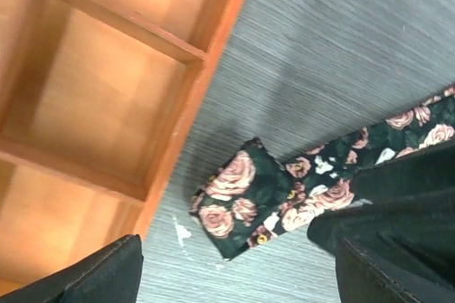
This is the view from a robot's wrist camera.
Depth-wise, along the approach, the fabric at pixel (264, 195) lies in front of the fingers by 0.06 metres.
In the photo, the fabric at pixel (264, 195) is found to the right of the gripper.
